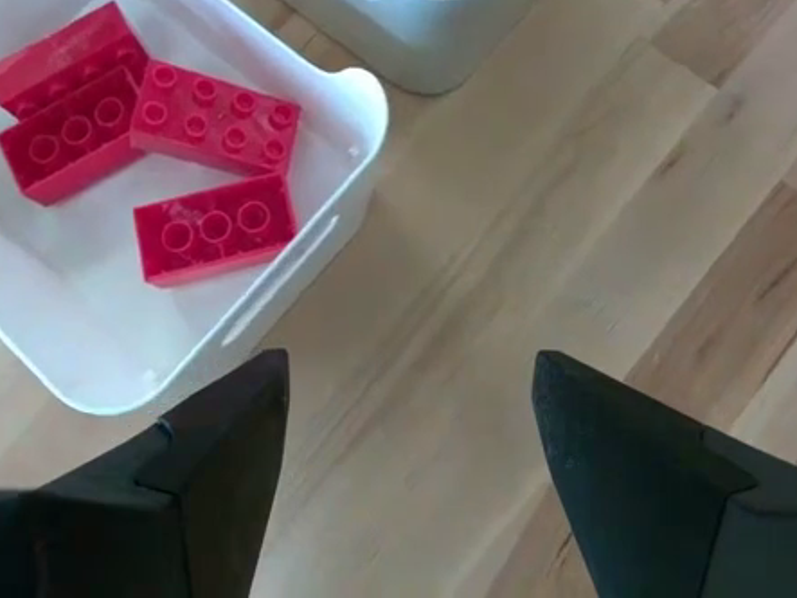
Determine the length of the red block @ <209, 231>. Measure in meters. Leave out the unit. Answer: 0.066
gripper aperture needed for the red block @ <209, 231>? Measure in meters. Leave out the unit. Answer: 0.035
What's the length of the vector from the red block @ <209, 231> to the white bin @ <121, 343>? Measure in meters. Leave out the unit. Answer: 0.063
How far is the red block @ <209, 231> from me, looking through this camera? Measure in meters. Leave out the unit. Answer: 0.245
